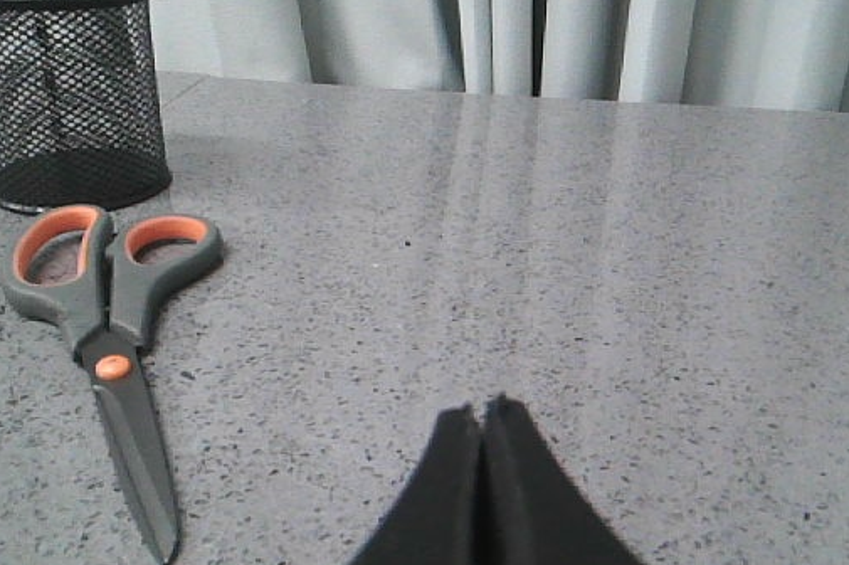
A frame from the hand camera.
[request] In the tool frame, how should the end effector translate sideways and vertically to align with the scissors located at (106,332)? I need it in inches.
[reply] It's 4.9 inches to the left and 2.2 inches down in the gripper's frame.
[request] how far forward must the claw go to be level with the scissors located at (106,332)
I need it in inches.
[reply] About 6.1 inches along the axis.
